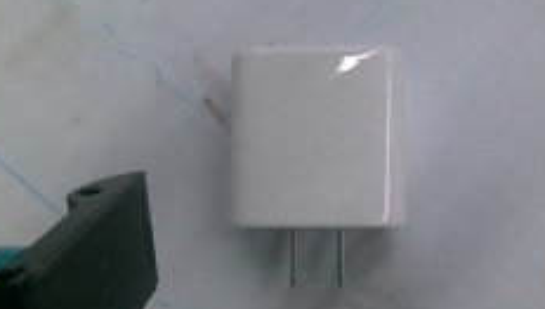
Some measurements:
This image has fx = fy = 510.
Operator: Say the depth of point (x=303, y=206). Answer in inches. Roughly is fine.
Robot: around 5 in
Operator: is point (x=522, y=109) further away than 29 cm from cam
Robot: no
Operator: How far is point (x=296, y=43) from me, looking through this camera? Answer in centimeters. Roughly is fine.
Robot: around 17 cm
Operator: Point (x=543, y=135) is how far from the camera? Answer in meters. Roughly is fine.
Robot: around 0.15 m
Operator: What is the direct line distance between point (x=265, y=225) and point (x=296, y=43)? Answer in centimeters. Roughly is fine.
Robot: around 6 cm
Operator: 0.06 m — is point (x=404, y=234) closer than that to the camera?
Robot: no
